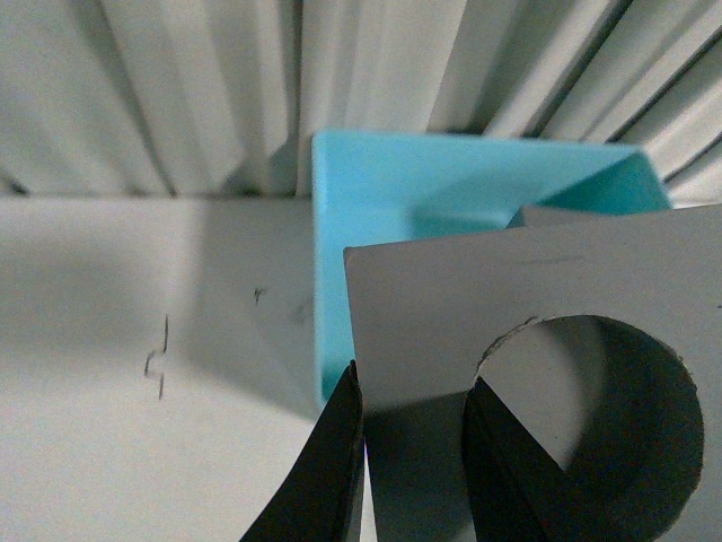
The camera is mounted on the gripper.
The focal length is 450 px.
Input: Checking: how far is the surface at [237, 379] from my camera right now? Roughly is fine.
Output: 37cm.
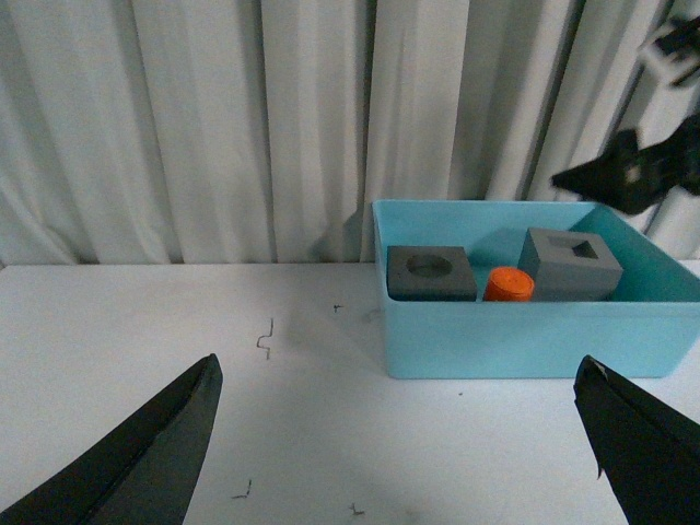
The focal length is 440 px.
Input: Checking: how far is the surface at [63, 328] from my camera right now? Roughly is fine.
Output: 51cm.
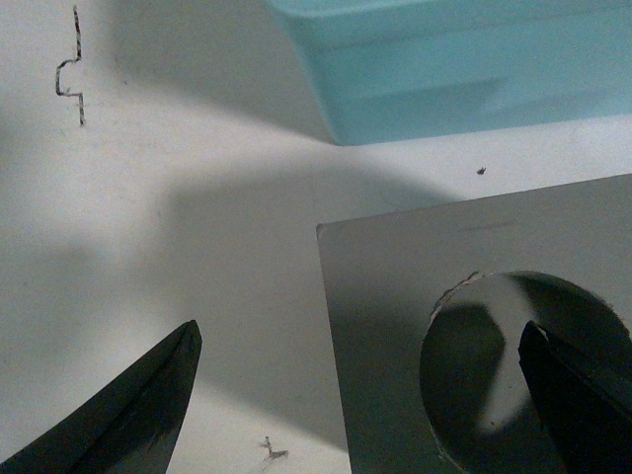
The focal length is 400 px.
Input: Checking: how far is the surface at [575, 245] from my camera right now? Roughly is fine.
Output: 9cm.
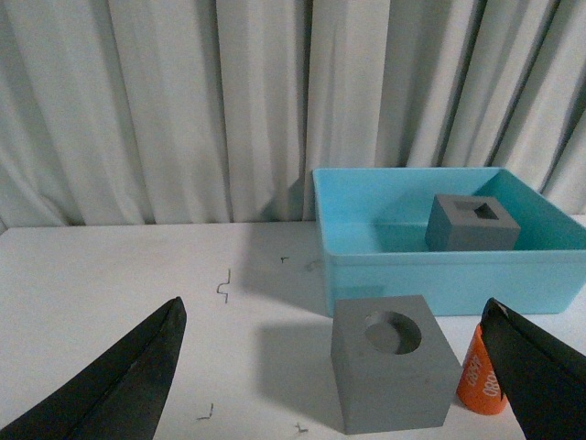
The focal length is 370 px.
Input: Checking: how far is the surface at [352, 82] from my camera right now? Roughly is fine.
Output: 50cm.
